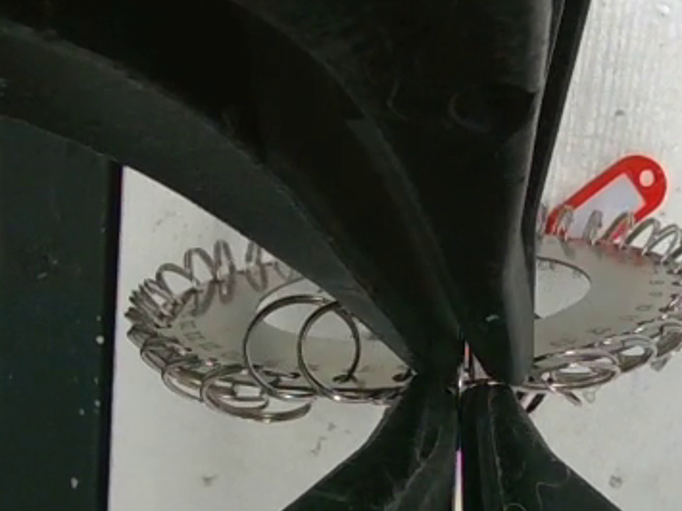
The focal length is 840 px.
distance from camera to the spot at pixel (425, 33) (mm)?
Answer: 67 mm
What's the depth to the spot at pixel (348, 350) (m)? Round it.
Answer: 0.16 m
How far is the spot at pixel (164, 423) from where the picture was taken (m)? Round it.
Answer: 0.33 m
